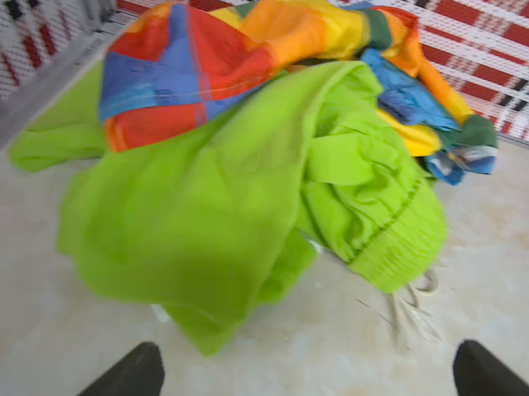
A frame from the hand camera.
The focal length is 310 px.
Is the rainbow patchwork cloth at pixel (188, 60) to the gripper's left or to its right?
Left
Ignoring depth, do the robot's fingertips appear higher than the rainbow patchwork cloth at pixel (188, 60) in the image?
No
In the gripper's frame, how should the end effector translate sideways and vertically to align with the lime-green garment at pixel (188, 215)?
0.082 m left and 0.028 m down
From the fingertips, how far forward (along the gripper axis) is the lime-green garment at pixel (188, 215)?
0.125 m
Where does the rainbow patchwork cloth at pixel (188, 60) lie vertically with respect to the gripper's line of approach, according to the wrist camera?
0.063 m up
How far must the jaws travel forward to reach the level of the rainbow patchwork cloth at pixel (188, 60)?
0.185 m
